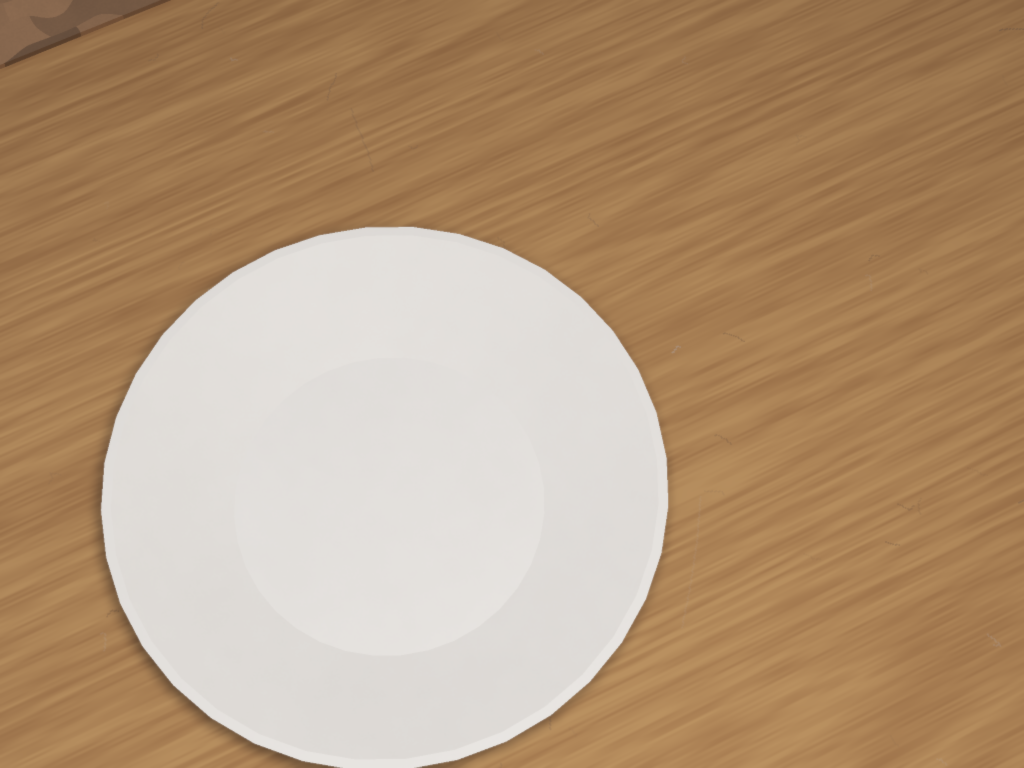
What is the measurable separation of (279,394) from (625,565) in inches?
5.06

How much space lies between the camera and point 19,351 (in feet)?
2.018

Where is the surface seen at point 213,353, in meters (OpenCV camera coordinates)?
(-0.097, -0.010, 0.596)

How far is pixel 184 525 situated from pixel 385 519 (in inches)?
2.50

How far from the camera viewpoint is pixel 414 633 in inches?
22.73

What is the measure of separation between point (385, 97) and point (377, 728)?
0.225 m

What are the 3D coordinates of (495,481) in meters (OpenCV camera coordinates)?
(-0.005, 0.032, 0.594)

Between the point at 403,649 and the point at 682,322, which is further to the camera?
the point at 682,322

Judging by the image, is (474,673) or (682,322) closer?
(474,673)

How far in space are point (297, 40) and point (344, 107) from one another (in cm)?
3.2

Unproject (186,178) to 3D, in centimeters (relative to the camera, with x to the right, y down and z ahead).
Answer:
(-11.3, -7.1, 63.7)

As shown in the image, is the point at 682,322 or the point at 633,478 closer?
the point at 633,478

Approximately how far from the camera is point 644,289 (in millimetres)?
621

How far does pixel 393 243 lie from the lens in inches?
23.74

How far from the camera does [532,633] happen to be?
57.1cm

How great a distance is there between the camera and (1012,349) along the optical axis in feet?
2.011

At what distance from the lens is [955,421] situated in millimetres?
604

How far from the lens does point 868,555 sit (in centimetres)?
58.9

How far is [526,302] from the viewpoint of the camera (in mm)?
600

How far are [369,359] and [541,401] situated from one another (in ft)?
0.195

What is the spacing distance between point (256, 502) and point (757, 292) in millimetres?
181
